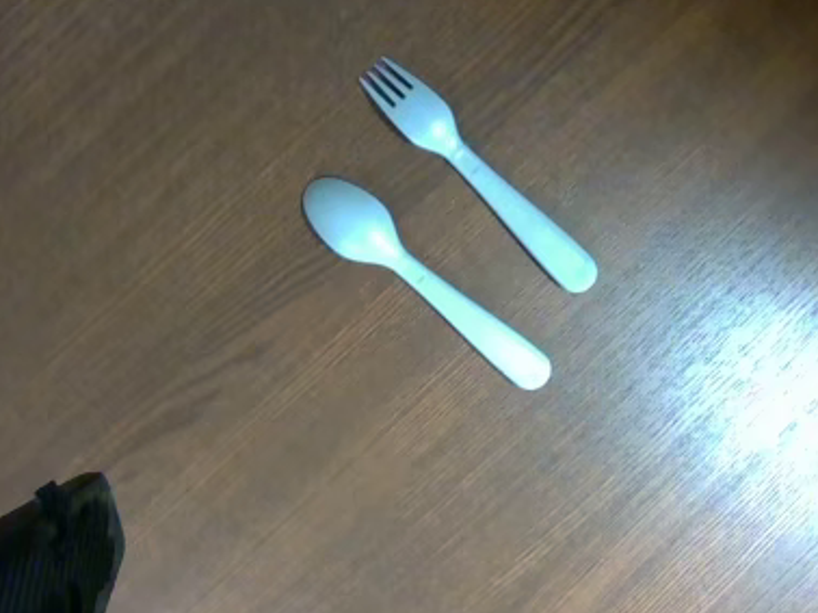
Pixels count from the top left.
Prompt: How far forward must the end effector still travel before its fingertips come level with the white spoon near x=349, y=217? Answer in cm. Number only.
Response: 25.7

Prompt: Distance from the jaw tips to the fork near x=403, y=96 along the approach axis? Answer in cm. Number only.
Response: 28.2

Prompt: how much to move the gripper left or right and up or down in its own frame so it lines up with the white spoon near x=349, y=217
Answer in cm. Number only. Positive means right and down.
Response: (-5.6, 5.8)

